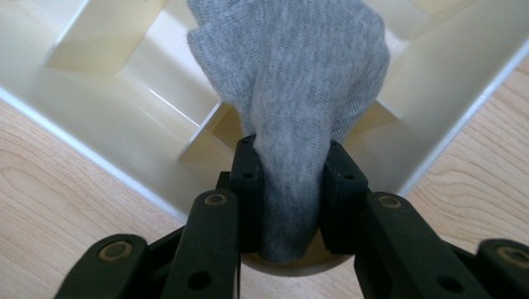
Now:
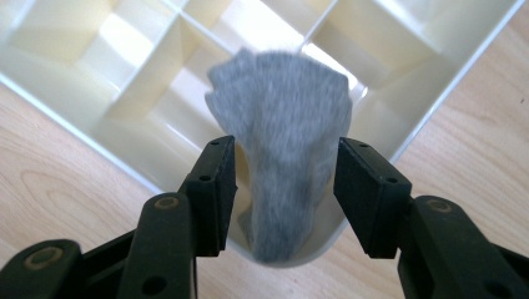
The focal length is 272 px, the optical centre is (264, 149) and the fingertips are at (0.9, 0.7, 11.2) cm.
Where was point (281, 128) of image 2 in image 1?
[299, 73]
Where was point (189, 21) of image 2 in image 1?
out of view
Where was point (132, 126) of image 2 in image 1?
[96, 84]
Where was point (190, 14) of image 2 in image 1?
out of view
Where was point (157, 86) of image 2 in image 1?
[127, 32]
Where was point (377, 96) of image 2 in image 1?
[412, 48]
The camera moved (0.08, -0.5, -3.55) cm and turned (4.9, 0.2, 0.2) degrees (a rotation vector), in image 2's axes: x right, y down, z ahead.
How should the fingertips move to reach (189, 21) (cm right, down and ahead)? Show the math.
Same point in image 1: out of view, so can't triangulate
Depth: about 13.3 cm
Right of the camera = (x - centre x) * depth / focal length = (189 - 264) * 13.3 / 272 = -3.7 cm
Down from the camera = (y - centre y) * depth / focal length = (21 - 149) * 13.3 / 272 = -6.3 cm
Offset = (right, down, depth) - fingertips = (-3.7, -6.3, 13.3) - (0.9, 0.7, 11.2) = (-4.6, -7.0, 2.1) cm
Between the fingers? no
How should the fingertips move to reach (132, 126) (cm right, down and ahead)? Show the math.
Same point in image 1: (96, 84)
Lens distortion: small
Corrected for the turn = (96, 84) rotated by (-4.9, -0.2, -0.2) degrees = (97, 109)
Disparity in x = 97 - 132 = -35 px
Pixels from centre = 97 - 264 = -167 px
Depth = (focal length * move right - pixels from centre * move ahead) / disparity = (272 * 0.08 - (-167) * (-3.55)) / (-35) = (21.76 - 592.85) / (-35) = -571.09 / (-35) = 16.3 cm
Right of the camera = (x - centre x) * depth / focal length = (132 - 264) * 16.3 / 272 = -7.9 cm
Down from the camera = (y - centre y) * depth / focal length = (126 - 149) * 16.3 / 272 = -1.4 cm
Offset = (right, down, depth) - fingertips = (-7.9, -1.4, 16.3) - (0.9, 0.7, 11.2) = (-8.8, -2.1, 5.1) cm
Between the fingers? no
